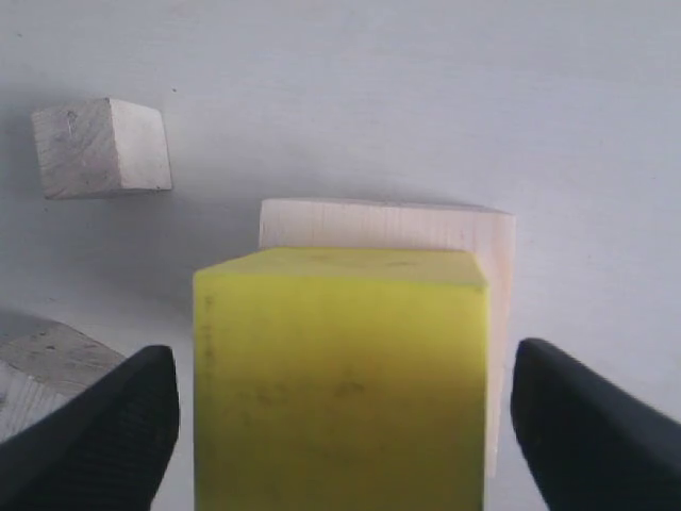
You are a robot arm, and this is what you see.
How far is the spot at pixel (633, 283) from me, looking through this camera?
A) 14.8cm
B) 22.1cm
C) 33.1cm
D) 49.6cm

B) 22.1cm

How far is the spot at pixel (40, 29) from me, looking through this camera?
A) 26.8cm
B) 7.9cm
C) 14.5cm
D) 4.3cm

A) 26.8cm

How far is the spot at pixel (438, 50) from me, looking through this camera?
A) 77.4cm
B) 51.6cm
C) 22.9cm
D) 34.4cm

C) 22.9cm

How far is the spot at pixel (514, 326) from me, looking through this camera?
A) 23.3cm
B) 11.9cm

A) 23.3cm

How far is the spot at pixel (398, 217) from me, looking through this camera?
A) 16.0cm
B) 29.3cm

A) 16.0cm

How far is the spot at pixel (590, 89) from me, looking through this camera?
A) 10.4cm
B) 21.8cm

B) 21.8cm

